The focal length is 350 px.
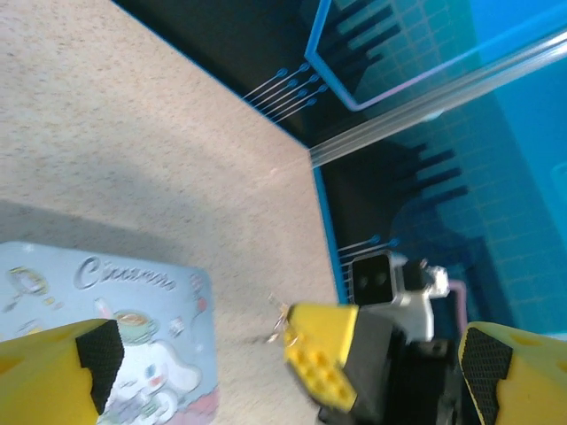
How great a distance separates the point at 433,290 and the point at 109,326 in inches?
9.35

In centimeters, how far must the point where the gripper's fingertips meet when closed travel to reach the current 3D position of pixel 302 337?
10.9

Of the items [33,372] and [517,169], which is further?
[517,169]

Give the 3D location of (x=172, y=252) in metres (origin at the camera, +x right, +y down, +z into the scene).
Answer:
(-0.128, 0.047, 0.397)

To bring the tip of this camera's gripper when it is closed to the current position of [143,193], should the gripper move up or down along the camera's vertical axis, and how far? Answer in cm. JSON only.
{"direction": "up", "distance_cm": 5.5}

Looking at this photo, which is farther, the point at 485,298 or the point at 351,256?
the point at 351,256

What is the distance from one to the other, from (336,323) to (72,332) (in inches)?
5.65

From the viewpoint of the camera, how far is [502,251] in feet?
2.071

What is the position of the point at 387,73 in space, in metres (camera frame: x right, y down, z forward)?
(0.208, -0.277, 0.684)

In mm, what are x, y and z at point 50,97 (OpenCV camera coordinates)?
(-228, -112, 334)

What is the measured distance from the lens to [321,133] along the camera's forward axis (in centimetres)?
84.2

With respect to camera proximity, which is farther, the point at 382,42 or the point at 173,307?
the point at 382,42

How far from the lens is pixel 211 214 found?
0.476 metres

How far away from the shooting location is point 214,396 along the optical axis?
0.942ft

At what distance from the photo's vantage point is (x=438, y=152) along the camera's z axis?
743 millimetres

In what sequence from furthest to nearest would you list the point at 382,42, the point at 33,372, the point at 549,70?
the point at 549,70
the point at 382,42
the point at 33,372

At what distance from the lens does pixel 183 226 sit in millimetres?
426

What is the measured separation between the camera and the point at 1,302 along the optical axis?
0.618 ft

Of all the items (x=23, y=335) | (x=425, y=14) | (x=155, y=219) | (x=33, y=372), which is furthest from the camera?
(x=425, y=14)

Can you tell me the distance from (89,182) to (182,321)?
0.559 feet

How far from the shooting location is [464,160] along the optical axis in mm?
707

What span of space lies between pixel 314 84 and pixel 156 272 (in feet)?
1.750

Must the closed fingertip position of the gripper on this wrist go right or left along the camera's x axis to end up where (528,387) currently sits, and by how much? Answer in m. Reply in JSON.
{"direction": "right", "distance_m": 0.048}

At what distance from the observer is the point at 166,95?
1.574 feet

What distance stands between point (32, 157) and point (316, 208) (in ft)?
1.865

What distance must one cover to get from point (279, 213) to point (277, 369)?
266 mm

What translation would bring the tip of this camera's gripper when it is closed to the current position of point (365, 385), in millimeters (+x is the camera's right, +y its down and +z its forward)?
(44, 61, 95)
